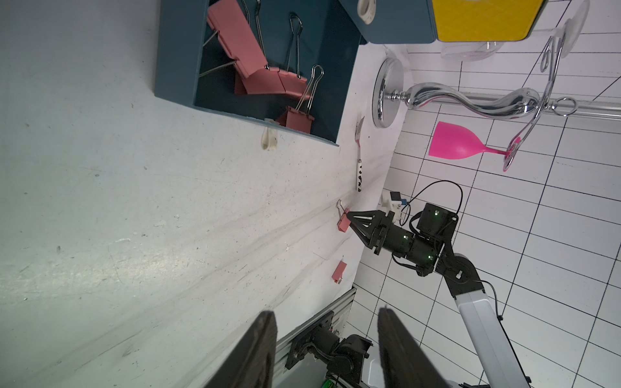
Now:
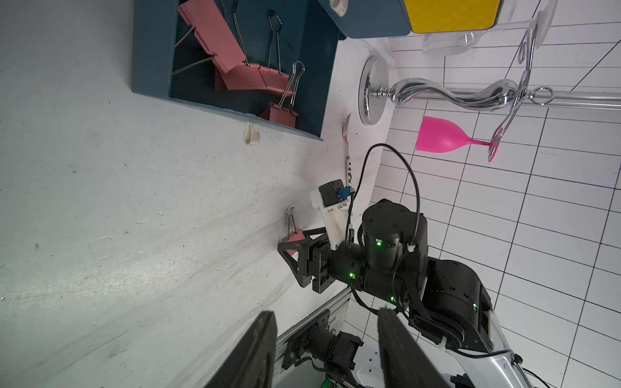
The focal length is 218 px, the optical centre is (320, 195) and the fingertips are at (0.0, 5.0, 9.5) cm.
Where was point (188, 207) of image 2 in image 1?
[203, 210]
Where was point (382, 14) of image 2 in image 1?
[409, 22]
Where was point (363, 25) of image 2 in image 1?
[388, 32]
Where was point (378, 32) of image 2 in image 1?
[402, 39]
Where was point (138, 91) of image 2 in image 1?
[160, 95]
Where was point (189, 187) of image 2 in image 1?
[205, 190]
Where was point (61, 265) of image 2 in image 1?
[81, 267]
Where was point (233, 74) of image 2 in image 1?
[253, 79]
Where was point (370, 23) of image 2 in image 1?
[395, 30]
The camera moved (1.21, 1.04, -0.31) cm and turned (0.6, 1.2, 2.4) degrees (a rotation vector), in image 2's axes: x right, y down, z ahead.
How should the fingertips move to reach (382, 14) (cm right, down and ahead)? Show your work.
In image 1: (409, 22)
Lens distortion: small
Without the rotation = (409, 22) rotated by (-0.6, -1.2, -2.4) degrees = (396, 24)
Shift in x = 396 - 382 = 14 px
Pixels from centre = 396 - 320 = 76 px
Depth = (focal length * move right - pixels from centre * move ahead) / shift = (218 * 1.21 - 76 * (-0.31)) / 14 = (263.78 - (-23.56)) / 14 = 287.34 / 14 = 20.5 cm
Right of the camera: about 5.8 cm
Down from the camera: about -15.9 cm
From the fingertips = (right, down, depth) - fingertips = (5.8, -15.9, 20.5) - (0.0, 5.0, 9.5) = (5.8, -20.9, 11.0) cm
Between the fingers? no
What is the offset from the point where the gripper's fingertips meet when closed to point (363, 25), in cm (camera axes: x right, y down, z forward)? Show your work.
In image 1: (388, 32)
Lens distortion: small
Without the rotation = (388, 32) rotated by (-0.6, -1.2, -2.4) degrees = (376, 34)
Shift in x = 376 - 363 = 13 px
Pixels from centre = 376 - 320 = 56 px
Depth = (focal length * move right - pixels from centre * move ahead) / shift = (218 * 1.21 - 56 * (-0.31)) / 13 = (263.78 - (-17.36)) / 13 = 281.14 / 13 = 21.6 cm
Right of the camera: about 4.2 cm
Down from the camera: about -15.8 cm
From the fingertips = (right, down, depth) - fingertips = (4.2, -15.8, 21.6) - (0.0, 5.0, 9.5) = (4.2, -20.8, 12.1) cm
Between the fingers? no
